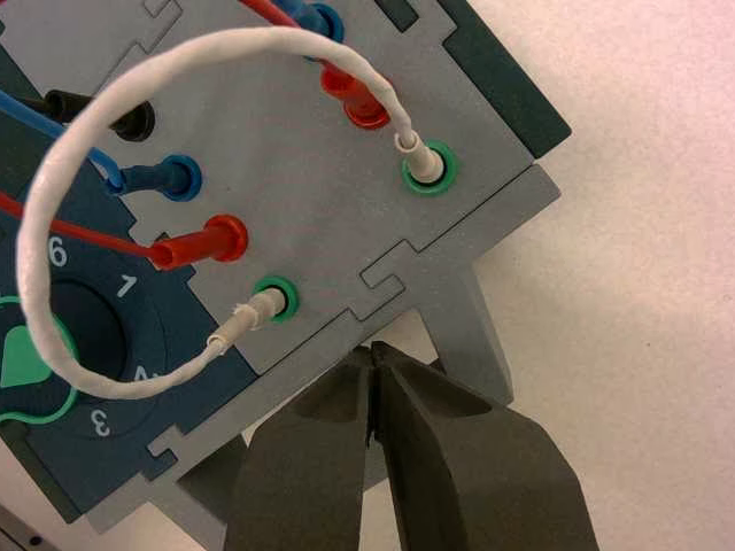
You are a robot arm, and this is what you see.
In terms of depth, which comes first from the camera: the spot at pixel [592, 448] or the spot at pixel [693, 154]?
spot at pixel [693, 154]
Give the depth of the spot at pixel [604, 499] relative to the camera. Give it in m. A rough figure will do. Just the number.
0.21
What is the Euclidean distance between the spot at pixel [604, 499] and the spot at pixel [558, 304]? Give it in m. A rough figure will do. Just the number.
0.09
Is the spot at pixel [728, 307] more than 0.093 meters from where the picture was taken? Yes or no?
yes
What's the camera depth reading for the spot at pixel [558, 304]? Give it in m. A rough figure will do. Just the number.
0.20
From this vantage point, how far off is the spot at pixel [699, 268]? Give it in m. A rough figure will do. Just the number.
0.19
Quick one: depth of the spot at pixel [716, 358]? Give it in m. A rough figure will do. Just the number.
0.19
